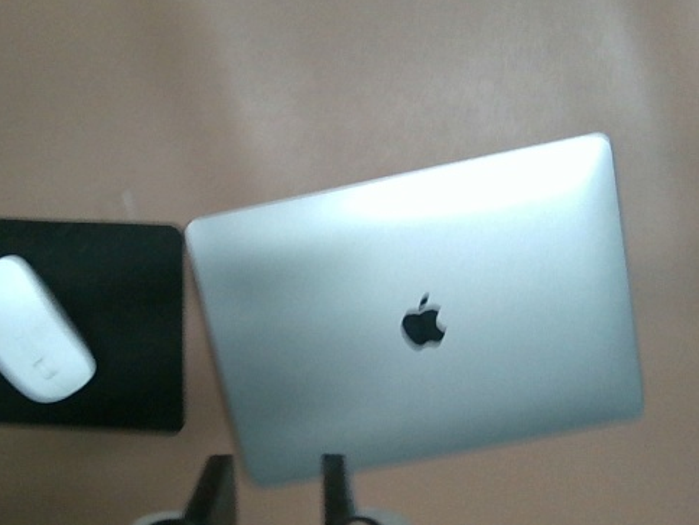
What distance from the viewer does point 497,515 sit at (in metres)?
0.44

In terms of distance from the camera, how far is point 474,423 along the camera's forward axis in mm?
424

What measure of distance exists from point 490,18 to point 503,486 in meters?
0.35

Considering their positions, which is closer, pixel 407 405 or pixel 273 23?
pixel 273 23

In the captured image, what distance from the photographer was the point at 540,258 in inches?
16.16

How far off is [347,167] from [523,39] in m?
0.15

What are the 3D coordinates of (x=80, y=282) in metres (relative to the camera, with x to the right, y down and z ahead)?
(-0.200, 0.015, 0.403)

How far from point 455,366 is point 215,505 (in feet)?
1.01

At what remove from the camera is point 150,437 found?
1.383 ft

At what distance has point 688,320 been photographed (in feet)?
1.40

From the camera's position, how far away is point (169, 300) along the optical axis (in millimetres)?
408

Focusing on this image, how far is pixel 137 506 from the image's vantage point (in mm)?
429

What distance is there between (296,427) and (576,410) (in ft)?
0.69

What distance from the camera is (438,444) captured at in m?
0.43

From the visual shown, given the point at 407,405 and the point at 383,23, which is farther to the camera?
the point at 407,405

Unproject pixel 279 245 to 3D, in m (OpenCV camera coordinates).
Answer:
(-0.051, -0.012, 0.401)

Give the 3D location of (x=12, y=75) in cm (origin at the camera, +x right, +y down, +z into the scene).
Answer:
(-23.9, -13.2, 38.3)

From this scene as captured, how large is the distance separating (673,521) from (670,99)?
12.63 inches

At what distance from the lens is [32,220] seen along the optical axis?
1.298ft

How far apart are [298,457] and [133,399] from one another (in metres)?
0.13

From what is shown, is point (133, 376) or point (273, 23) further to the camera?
point (133, 376)
